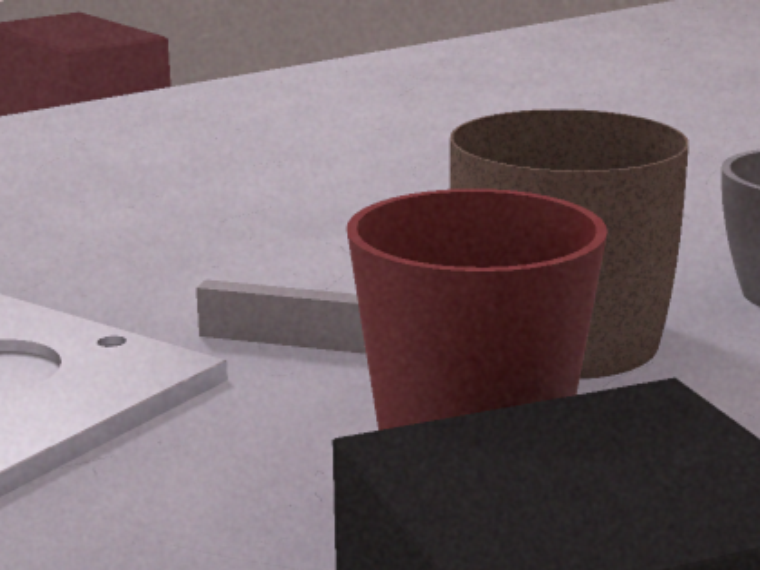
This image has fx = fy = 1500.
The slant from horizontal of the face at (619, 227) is 89 degrees.
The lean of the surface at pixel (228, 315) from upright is 0 degrees.
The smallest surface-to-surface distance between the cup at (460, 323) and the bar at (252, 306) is 7.5 centimetres.
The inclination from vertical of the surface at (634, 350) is 10 degrees.
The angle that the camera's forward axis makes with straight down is 69 degrees.
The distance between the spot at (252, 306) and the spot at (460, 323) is 18.1 centimetres.
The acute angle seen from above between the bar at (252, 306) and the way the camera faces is 73 degrees.
